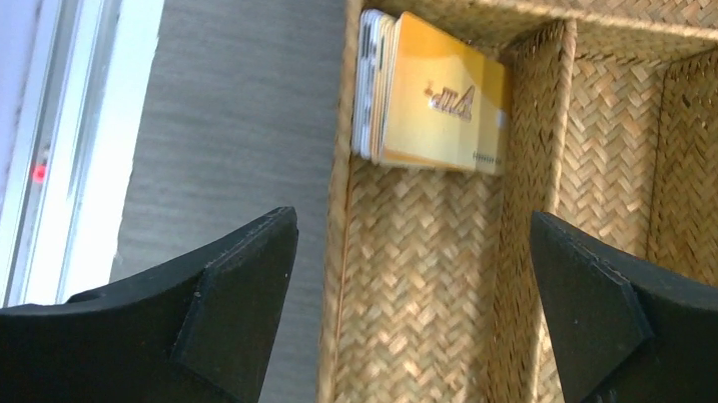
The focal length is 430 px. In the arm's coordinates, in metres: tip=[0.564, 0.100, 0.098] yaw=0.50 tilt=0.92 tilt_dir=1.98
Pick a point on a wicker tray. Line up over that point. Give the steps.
Wicker tray: pixel (651, 144)
Spot straight below the gripper: (396, 207)
Gap right in the picture: about 0.138 m
Gap up in the picture: about 0.032 m
Picture right, in the arm's axes = (cos(yaw), sin(yaw)) = (cos(0.50), sin(0.50)) = (0.878, 0.479)
Picture up, in the arm's axes = (-sin(yaw), cos(yaw)) = (-0.479, 0.878)
Move = gap right * picture right + gap up * picture up = 0.138 * (0.878, 0.479) + 0.032 * (-0.479, 0.878) = (0.106, 0.094) m
Target = tip + move = (0.564, 0.100) + (0.106, 0.094) = (0.670, 0.194) m
Distance to move = sqrt(0.106^2 + 0.094^2) = 0.142 m
Lined up before moving (within 0.02 m)? 0.142 >= 0.02, so no
